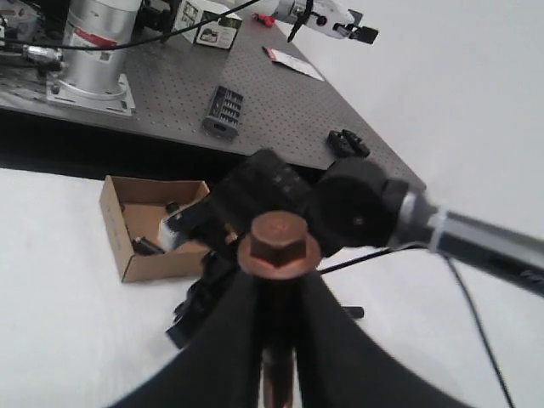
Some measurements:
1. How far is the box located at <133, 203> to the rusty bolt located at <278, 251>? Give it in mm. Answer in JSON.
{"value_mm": 563}
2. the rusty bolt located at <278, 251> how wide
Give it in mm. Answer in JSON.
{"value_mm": 18}
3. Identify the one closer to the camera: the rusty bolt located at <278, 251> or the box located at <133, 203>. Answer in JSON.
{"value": "rusty bolt"}
